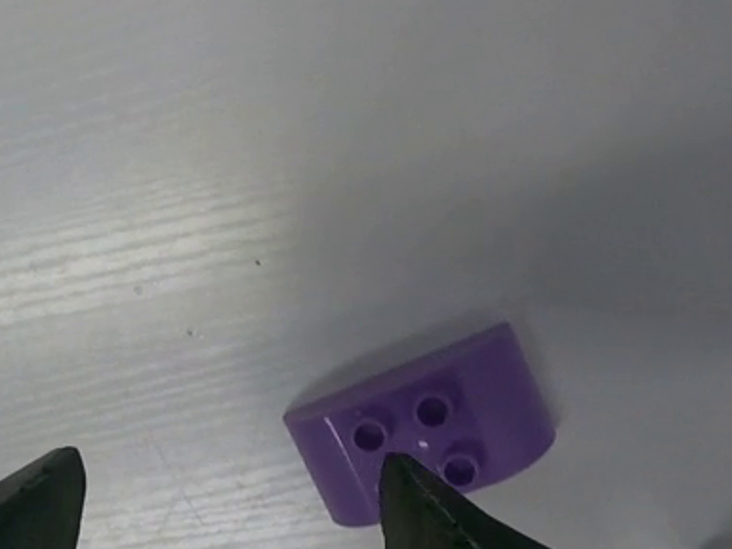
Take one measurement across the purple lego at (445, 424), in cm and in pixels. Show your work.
Physical size ≈ 5.8 cm
Edges: (314, 478), (536, 387)
Size in pixels = √((536 − 314)² + (478 − 387)²) = 240 px
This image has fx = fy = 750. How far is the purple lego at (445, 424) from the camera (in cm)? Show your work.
Depth = focal length × physical size / size in pixels = 750 × 5.8 / 240 = 18.1 cm
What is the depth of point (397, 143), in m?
0.178
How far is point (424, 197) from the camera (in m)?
0.181
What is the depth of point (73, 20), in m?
0.185
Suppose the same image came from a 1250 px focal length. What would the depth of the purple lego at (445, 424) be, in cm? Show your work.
Depth = focal length × physical size / size in pixels = 1250 × 5.8 / 240 = 30.2 cm
